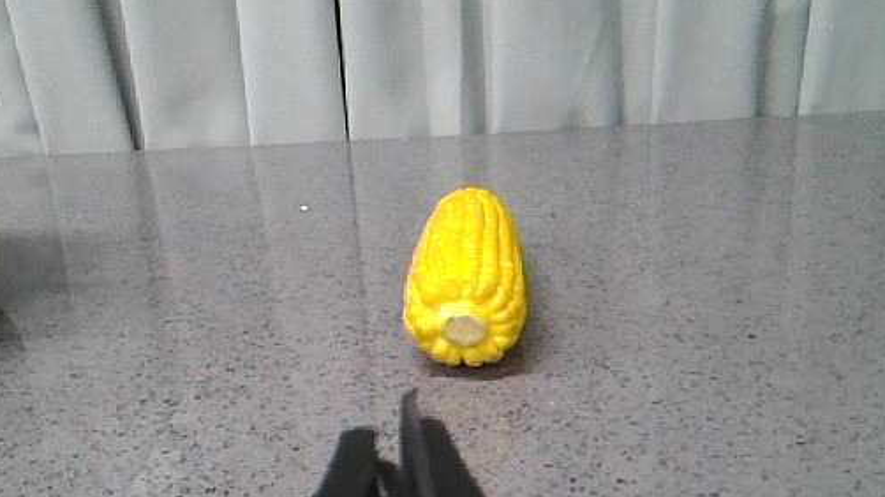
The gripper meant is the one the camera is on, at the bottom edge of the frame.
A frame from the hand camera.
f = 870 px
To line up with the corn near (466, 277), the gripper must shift right.
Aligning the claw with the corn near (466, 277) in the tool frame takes 30 millimeters right and 60 millimeters down.
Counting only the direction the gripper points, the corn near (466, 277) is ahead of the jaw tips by 225 millimeters.
